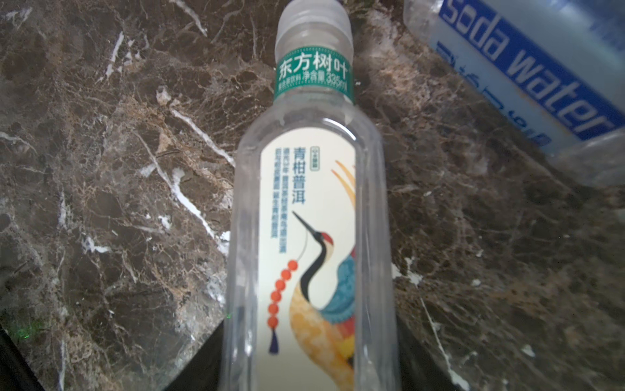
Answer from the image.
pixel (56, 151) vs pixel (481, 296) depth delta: 87 mm
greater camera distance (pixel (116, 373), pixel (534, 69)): pixel (116, 373)
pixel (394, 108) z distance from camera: 128 mm
